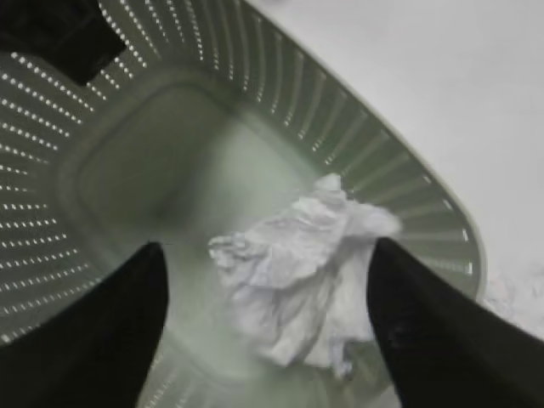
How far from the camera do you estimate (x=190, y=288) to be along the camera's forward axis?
0.255 metres

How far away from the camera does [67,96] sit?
10.61 inches

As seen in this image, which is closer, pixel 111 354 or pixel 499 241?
pixel 111 354

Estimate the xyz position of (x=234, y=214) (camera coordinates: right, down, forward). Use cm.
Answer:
(-2.5, 1.6, 26.0)

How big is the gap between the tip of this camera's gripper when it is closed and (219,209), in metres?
0.144

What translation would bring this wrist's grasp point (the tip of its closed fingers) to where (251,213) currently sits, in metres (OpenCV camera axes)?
(-0.013, -0.010, 0.138)

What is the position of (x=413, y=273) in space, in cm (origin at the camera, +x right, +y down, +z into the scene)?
(3.3, 2.0, 9.8)

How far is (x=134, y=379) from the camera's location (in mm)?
97

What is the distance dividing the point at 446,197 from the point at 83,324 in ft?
0.718

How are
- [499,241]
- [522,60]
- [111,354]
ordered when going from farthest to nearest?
[522,60] → [499,241] → [111,354]

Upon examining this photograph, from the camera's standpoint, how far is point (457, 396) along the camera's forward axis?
0.072 metres

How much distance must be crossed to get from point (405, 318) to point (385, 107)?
214mm

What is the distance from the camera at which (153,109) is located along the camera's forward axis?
0.911 feet

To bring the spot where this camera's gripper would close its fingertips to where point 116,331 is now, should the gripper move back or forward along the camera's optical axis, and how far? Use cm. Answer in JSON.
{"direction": "back", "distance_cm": 3.5}

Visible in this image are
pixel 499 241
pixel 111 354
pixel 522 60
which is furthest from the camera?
pixel 522 60

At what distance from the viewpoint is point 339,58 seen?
0.304m

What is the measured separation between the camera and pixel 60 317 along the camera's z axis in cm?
8.1

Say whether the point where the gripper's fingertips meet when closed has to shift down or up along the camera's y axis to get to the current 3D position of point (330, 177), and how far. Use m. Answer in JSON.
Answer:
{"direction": "up", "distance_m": 0.032}

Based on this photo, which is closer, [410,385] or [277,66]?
[410,385]

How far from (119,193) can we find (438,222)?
197mm

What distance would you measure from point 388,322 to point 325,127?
0.558ft

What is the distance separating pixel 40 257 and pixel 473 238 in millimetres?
253

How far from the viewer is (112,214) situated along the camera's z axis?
26.7cm

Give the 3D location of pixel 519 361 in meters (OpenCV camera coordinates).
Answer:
(0.038, 0.027, 0.065)

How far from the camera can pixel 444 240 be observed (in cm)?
24.2

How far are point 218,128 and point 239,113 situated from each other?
1.7 cm
